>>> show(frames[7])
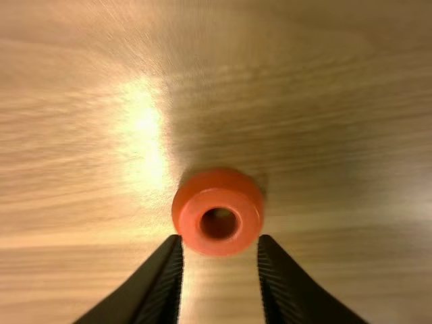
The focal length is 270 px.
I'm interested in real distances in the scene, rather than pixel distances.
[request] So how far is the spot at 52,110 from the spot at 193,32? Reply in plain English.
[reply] About 2.8 in.
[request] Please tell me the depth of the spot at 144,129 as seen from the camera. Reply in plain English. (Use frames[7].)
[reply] It's 4.7 in away.
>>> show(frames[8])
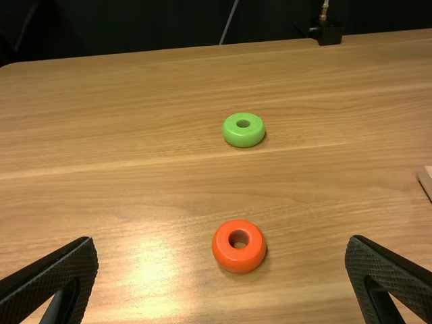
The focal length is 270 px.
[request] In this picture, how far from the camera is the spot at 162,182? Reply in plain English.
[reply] The spot at 162,182 sits about 11.3 in away.
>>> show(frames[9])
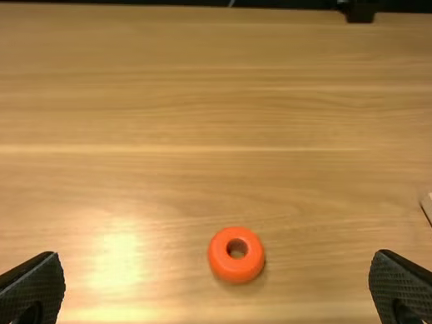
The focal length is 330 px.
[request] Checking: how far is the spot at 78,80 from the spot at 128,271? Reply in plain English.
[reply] It's about 10.7 in.
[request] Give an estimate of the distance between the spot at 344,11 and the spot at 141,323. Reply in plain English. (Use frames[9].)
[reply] I'd say 22.9 in.
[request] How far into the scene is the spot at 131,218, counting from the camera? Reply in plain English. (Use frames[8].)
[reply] It's roughly 10.0 in from the lens.
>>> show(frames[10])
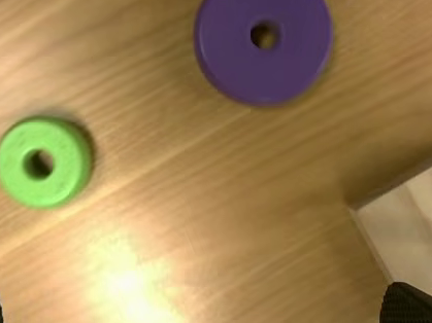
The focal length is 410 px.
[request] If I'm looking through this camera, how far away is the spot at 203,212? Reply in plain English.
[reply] I'd estimate 9.7 in.
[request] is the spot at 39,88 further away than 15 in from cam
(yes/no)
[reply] no
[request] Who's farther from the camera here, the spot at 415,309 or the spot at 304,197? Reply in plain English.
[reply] The spot at 304,197 is deeper.
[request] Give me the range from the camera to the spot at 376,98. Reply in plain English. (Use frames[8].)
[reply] Around 15.2 in.
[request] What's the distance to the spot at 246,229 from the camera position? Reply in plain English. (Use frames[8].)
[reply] It's 8.5 in away.
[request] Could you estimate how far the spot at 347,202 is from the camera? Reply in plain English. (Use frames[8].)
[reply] 10.0 in or so.
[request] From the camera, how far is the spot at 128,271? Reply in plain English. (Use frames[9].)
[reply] 9.8 in or so.
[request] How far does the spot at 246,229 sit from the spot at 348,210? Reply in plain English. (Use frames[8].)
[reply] About 4.1 in, straight-line.
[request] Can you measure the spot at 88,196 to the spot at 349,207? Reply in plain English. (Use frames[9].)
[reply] Estimated: 9.3 in.
